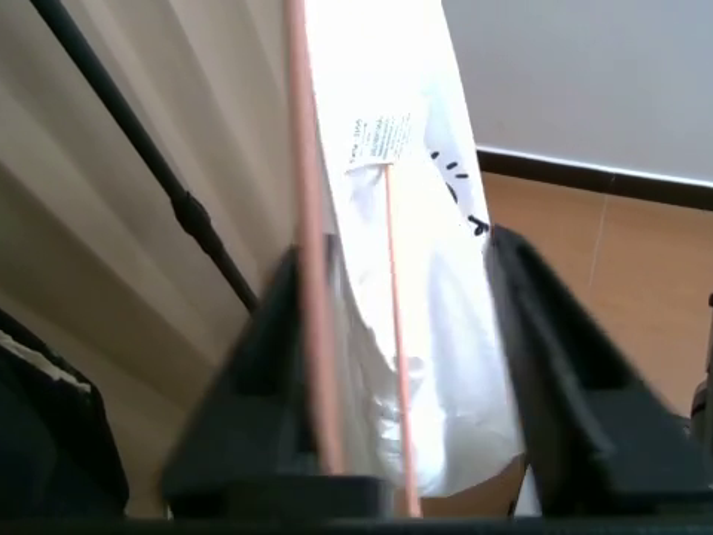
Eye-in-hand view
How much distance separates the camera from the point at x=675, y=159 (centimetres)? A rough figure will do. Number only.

131

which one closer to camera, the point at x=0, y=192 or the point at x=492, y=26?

point at x=0, y=192

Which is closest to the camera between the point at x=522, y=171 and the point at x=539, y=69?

point at x=539, y=69

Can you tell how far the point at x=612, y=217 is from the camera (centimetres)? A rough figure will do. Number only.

144

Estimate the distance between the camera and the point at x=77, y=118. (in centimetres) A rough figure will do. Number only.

70

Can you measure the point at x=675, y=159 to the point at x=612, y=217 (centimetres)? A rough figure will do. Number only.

22

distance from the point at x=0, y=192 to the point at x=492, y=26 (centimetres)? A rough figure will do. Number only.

112

